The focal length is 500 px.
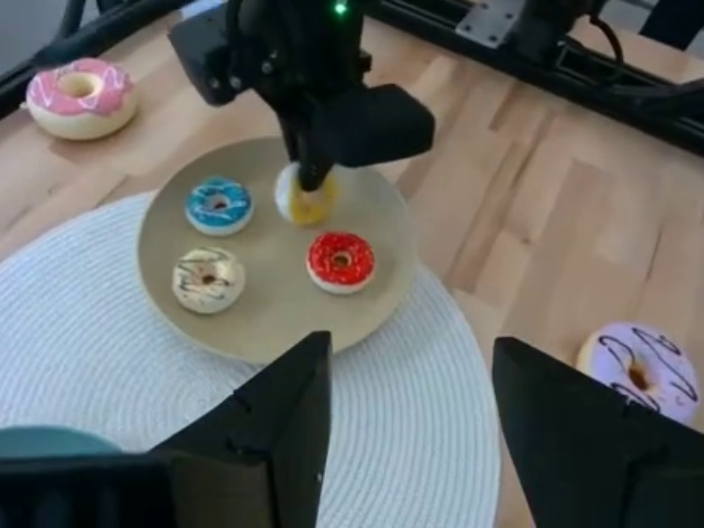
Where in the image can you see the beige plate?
(269, 303)

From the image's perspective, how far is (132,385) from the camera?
0.326 m

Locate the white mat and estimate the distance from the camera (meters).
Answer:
(27, 356), 0.331 meters

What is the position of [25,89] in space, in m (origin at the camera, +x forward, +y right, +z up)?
(0.456, -0.289, 0.155)

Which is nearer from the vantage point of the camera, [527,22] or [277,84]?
[277,84]

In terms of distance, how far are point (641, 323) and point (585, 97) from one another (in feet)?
0.862

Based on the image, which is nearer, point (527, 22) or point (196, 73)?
point (196, 73)

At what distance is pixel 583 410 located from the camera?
7.1 centimetres

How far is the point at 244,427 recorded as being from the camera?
65mm

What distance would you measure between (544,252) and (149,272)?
30.6cm

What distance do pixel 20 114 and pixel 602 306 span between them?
51.7 centimetres

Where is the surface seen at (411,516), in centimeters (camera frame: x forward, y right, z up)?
(29.6, 3.5, -15.1)

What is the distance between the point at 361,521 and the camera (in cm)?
29.3

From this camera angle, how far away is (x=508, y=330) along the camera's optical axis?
0.370 metres

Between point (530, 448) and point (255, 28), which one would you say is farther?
point (255, 28)

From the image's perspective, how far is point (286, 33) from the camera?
27.8 cm

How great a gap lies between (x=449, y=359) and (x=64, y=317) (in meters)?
0.266

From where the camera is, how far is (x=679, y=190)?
18.49 inches

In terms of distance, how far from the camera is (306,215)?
385mm
